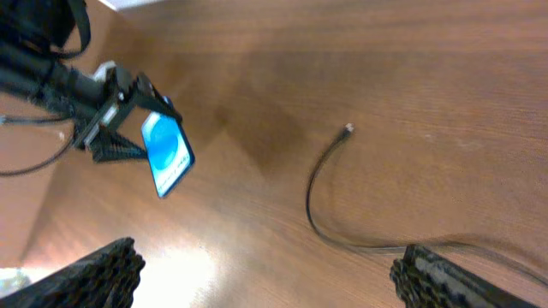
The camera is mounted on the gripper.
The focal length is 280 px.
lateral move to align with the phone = Left: 0.134 meters
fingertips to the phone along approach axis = 0.261 meters
